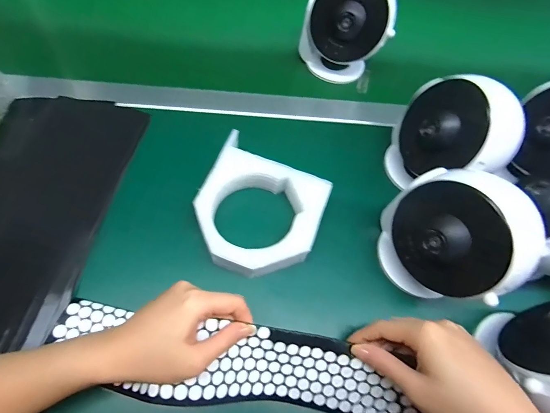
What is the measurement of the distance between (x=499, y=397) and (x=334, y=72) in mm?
424

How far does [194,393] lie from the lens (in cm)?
23.5

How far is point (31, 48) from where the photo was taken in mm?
775

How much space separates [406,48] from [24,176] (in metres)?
1.16

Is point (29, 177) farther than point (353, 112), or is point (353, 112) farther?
point (353, 112)

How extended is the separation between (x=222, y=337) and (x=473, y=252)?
20.4cm

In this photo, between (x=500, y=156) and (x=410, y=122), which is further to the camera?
(x=410, y=122)

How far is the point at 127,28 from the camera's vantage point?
2.583 feet

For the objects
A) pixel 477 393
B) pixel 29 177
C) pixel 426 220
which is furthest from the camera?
pixel 29 177

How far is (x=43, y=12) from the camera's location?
2.420ft

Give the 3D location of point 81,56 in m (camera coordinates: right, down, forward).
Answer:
(-0.515, -0.397, 0.818)

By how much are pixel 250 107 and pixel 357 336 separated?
32.4cm

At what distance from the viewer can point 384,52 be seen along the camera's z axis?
43.99 inches

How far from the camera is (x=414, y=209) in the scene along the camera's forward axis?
0.959ft

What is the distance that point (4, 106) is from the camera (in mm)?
364

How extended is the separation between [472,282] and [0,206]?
1.490ft

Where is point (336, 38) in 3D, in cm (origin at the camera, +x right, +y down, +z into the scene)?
(7.8, -21.7, 41.3)

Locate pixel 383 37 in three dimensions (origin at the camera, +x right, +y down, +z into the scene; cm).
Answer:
(13.5, -21.3, 40.6)

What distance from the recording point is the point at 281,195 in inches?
14.35

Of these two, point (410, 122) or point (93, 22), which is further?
point (93, 22)

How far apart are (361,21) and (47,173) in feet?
1.37

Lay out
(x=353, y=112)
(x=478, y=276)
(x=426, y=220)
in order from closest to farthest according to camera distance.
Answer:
(x=478, y=276)
(x=426, y=220)
(x=353, y=112)

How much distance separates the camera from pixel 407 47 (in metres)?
1.09
